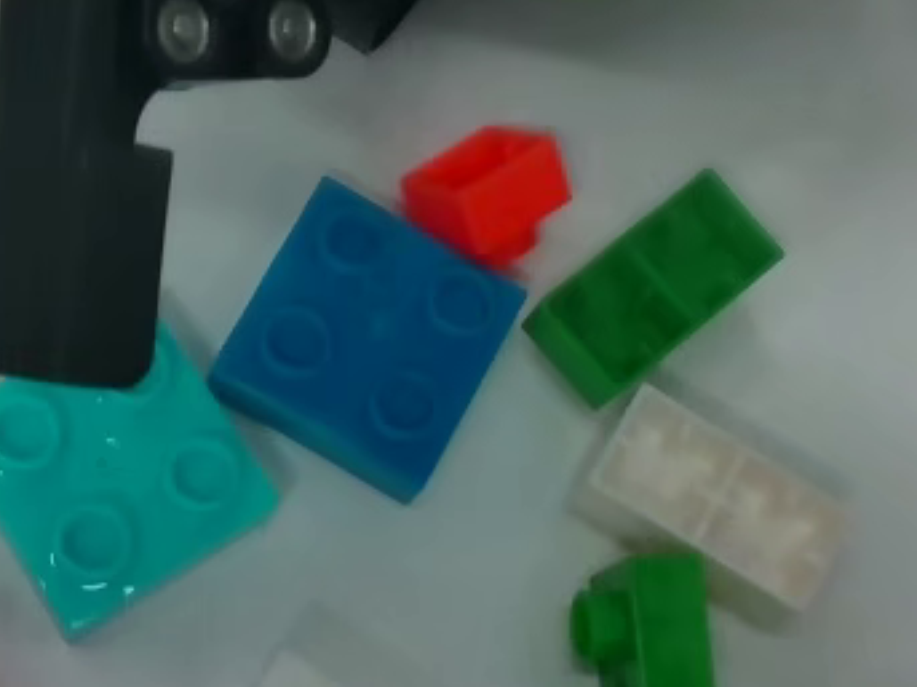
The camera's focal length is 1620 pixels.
[request] Does the blue block located at <370, 338> appear to the left or to the right of the teal block located at <108, 493> in the frame?
[reply] Right
[request] Is the blue block located at <370, 338> slimmer than 1.6 cm?
[reply] No
[request] To put the teal block located at <108, 493> at the blue block located at <370, 338>, which way in the frame must it move? Answer with up or down.
[reply] Up
